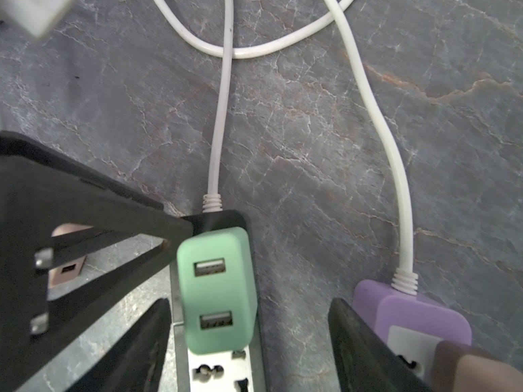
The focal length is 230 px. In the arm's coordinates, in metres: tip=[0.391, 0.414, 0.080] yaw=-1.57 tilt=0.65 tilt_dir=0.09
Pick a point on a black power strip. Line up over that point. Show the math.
Black power strip: at (222, 369)
Spot straight below the gripper: (245, 312)
Offset right in the image ≈ -0.015 m
Offset up in the image ≈ -0.040 m
Image right, in the arm's axes = (cos(yaw), sin(yaw)) = (cos(-1.57), sin(-1.57)) = (0.001, -1.000)
Image up, in the arm's axes = (-sin(yaw), cos(yaw)) = (1.000, 0.001)
Move = offset right × image right + offset up × image up = -0.015 × (0.001, -1.000) + (-0.040) × (1.000, 0.001) = (-0.040, 0.015) m
Goal = tip + move = (0.391, 0.414) + (-0.040, 0.015) = (0.351, 0.429) m
Length of the move = √((-0.040)² + 0.015²) = 0.043 m
Lined up before moving (within 0.02 m)? 0.043 ≥ 0.02, so no
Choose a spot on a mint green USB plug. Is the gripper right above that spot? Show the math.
Mint green USB plug: at (217, 288)
Spot straight below the gripper: (245, 312)
Offset right in the image ≈ -0.010 m
Offset up in the image ≈ 0.011 m
Image right, in the arm's axes = (cos(yaw), sin(yaw)) = (cos(-1.57), sin(-1.57)) = (0.001, -1.000)
Image up, in the arm's axes = (-sin(yaw), cos(yaw)) = (1.000, 0.001)
Move = offset right × image right + offset up × image up = -0.010 × (0.001, -1.000) + 0.011 × (1.000, 0.001) = (0.011, 0.010) m
Goal = tip + move = (0.391, 0.414) + (0.011, 0.010) = (0.402, 0.424) m
Length of the move = √(0.011² + 0.010²) = 0.015 m
Lined up (within 0.02 m)? 0.015 < 0.02, so yes
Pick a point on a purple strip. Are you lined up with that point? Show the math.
Purple strip: at (412, 320)
Spot straight below the gripper: (245, 312)
Offset right in the image ≈ 0.087 m
Offset up in the image ≈ -0.013 m
Image right, in the arm's axes = (cos(yaw), sin(yaw)) = (cos(-1.57), sin(-1.57)) = (0.001, -1.000)
Image up, in the arm's axes = (-sin(yaw), cos(yaw)) = (1.000, 0.001)
Move = offset right × image right + offset up × image up = 0.087 × (0.001, -1.000) + (-0.013) × (1.000, 0.001) = (-0.013, -0.087) m
Goal = tip + move = (0.391, 0.414) + (-0.013, -0.087) = (0.378, 0.327) m
Length of the move = √((-0.013)² + (-0.087)²) = 0.088 m
Lined up (within 0.02 m)? 0.088 ≥ 0.02, so no
